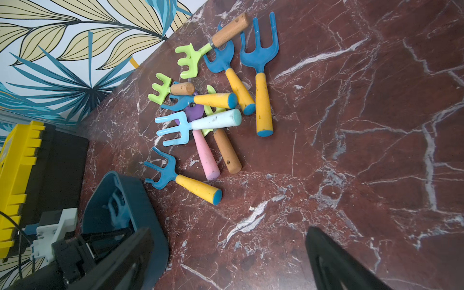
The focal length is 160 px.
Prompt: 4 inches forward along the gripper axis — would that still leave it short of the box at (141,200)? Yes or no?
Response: yes

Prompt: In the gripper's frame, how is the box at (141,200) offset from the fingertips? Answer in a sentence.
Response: It's 7.4 inches to the left, 6.8 inches down and 7.7 inches forward in the gripper's frame.

